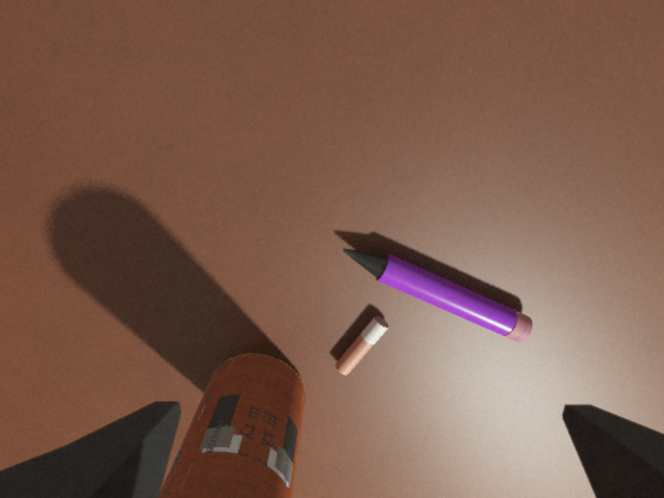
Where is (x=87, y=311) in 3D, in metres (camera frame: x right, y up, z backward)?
(-0.160, -0.041, -0.271)

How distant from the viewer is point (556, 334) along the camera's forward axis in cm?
26.6

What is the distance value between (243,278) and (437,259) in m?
0.117

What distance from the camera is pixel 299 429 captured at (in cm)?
25.1

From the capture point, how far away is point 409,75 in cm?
21.3

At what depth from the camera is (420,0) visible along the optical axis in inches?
7.89

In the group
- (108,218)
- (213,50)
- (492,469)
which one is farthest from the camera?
(492,469)

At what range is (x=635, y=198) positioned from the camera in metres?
0.233

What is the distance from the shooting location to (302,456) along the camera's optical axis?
0.313 meters

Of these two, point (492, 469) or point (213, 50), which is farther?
point (492, 469)

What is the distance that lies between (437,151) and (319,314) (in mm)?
119

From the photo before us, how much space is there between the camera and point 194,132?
8.90 inches

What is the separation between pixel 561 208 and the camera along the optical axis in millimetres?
236

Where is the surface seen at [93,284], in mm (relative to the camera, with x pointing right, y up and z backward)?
(-151, -23, -264)

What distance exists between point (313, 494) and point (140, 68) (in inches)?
12.51

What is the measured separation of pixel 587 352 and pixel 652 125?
13.7 centimetres
